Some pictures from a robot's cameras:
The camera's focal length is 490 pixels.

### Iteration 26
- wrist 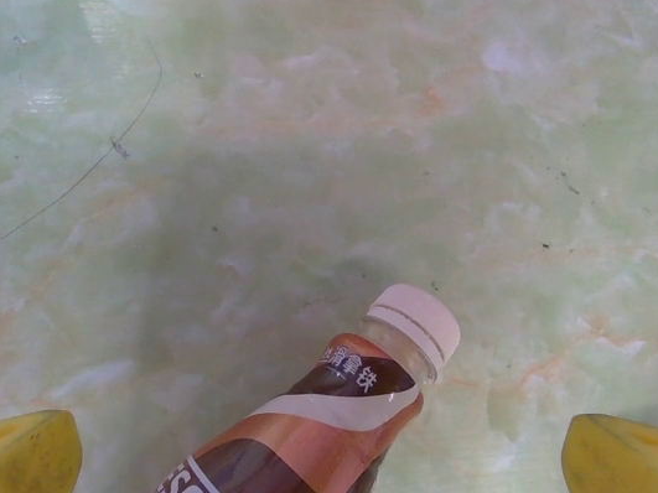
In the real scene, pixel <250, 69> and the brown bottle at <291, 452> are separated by 15.3 cm, point to point.
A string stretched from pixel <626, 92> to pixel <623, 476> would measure 21.1 cm.
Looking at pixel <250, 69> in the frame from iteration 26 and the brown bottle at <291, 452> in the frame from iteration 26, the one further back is pixel <250, 69> in the frame from iteration 26.

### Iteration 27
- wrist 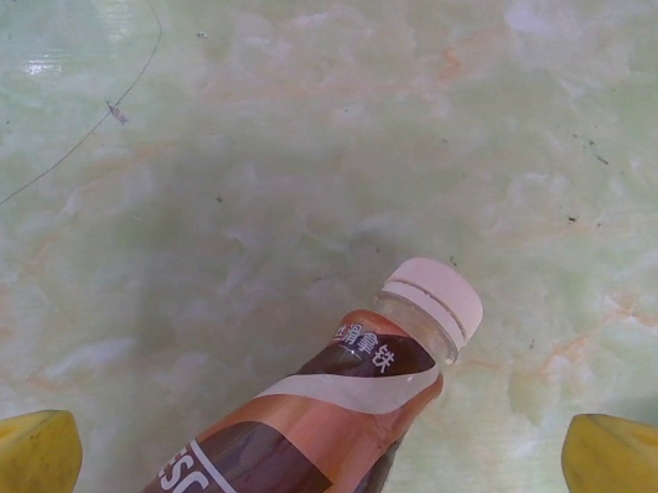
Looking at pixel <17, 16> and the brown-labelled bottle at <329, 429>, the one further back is pixel <17, 16>.
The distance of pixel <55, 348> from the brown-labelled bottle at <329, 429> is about 10.0 cm.
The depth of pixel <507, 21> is 20.9 cm.
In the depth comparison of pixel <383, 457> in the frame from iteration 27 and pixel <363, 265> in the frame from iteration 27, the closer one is pixel <383, 457> in the frame from iteration 27.

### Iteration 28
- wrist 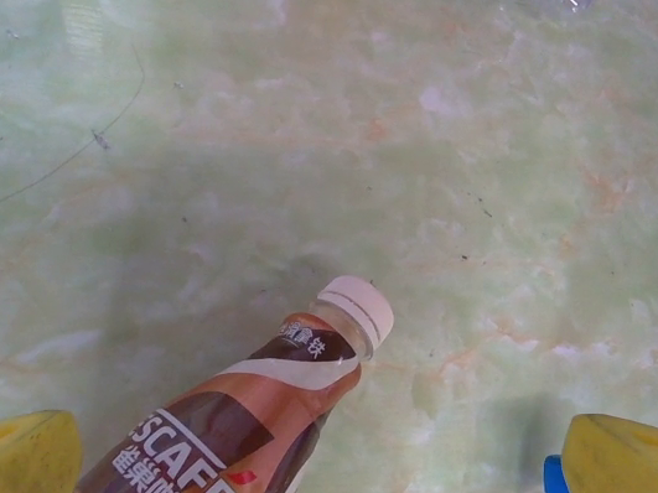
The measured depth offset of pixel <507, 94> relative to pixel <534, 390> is 5.0 cm.
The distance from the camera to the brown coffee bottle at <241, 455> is 14.2 cm.

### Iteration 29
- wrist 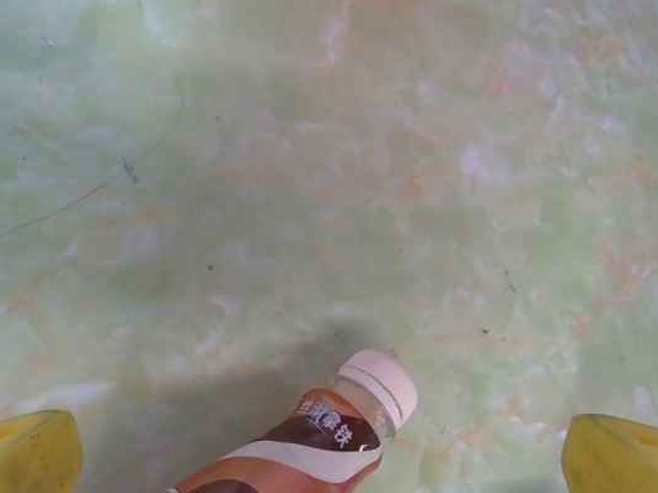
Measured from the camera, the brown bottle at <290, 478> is 15.1 cm away.
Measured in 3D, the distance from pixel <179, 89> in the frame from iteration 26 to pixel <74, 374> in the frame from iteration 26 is 11.8 cm.
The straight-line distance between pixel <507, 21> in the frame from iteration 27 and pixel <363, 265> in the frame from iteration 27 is 12.4 cm.
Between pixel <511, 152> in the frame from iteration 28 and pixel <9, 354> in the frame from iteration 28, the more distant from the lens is pixel <511, 152> in the frame from iteration 28.
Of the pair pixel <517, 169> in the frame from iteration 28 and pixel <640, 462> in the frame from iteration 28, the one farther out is pixel <517, 169> in the frame from iteration 28.
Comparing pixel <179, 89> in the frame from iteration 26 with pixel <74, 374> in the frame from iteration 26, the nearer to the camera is pixel <74, 374> in the frame from iteration 26.
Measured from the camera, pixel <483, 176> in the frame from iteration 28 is 26.6 cm away.
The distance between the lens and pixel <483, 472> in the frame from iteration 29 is 22.6 cm.
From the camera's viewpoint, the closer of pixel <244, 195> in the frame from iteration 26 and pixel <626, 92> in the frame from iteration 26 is pixel <244, 195> in the frame from iteration 26.
